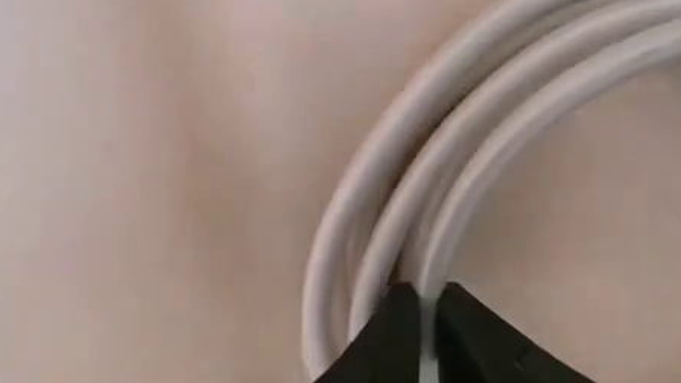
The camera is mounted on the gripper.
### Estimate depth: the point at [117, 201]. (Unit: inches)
4.4 in

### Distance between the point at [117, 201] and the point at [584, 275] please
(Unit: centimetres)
11.0 cm

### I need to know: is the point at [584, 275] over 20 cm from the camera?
no

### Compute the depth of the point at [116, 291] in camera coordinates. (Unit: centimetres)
11.7 cm

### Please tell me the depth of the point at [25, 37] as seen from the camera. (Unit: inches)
4.2 in

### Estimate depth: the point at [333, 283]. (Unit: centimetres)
11.0 cm

